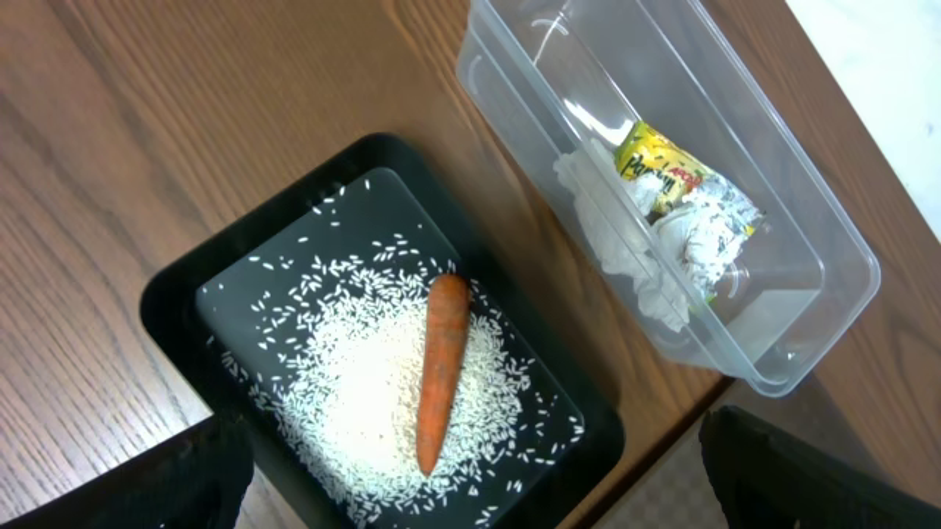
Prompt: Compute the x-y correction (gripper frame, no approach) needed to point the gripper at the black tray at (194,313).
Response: 6.9 inches left and 3.4 inches down.

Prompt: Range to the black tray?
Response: 11.8 inches.

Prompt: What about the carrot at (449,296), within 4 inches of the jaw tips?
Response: Nope.

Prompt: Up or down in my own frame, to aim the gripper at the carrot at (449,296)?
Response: Down.

